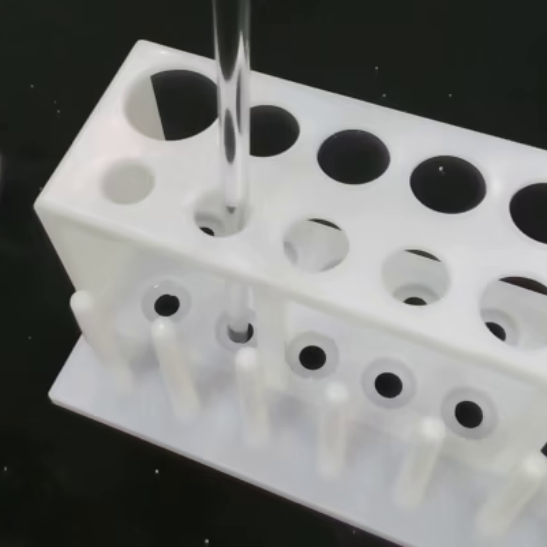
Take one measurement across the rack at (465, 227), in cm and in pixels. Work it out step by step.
Physical size ≈ 13.2 cm
Edge pixels: (321, 511), (428, 119)
Apparent size = √((428 - 321)² + (511 - 119)²) = 406 px
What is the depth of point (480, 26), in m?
0.386
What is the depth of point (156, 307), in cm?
31.7
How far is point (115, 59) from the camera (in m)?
0.387
